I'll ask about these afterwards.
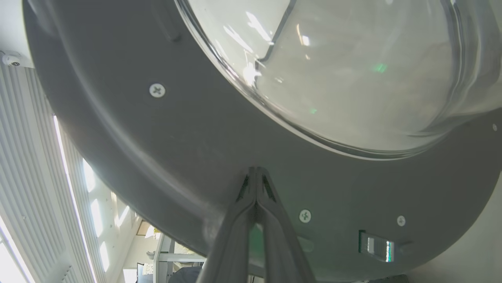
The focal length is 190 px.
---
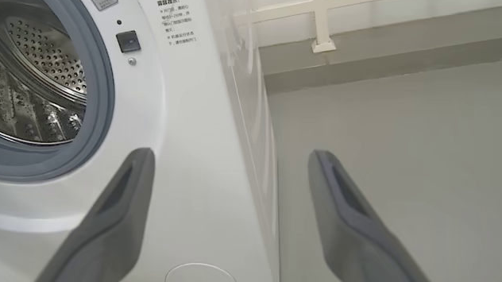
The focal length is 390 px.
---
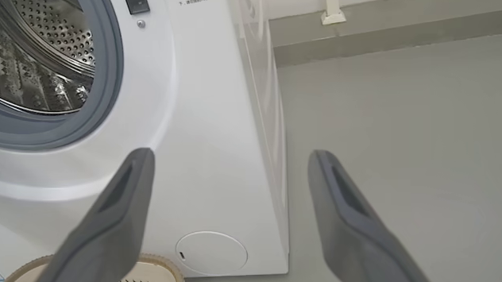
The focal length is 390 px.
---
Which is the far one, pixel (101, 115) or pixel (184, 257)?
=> pixel (184, 257)
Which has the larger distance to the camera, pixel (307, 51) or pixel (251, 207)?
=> pixel (307, 51)
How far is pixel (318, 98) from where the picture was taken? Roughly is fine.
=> approx. 0.98 metres
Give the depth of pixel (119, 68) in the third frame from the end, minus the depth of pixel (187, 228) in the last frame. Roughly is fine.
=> -0.46 metres
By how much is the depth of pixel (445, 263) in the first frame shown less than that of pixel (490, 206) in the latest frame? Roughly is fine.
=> 0.26 metres
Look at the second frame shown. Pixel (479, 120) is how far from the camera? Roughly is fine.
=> approx. 0.89 metres
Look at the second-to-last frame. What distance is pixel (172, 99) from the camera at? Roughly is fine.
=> approx. 0.40 metres
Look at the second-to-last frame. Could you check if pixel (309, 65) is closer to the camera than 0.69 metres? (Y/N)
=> N
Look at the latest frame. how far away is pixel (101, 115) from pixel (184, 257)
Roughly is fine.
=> approx. 0.26 metres
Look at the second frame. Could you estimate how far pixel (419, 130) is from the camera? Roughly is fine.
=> approx. 0.90 metres
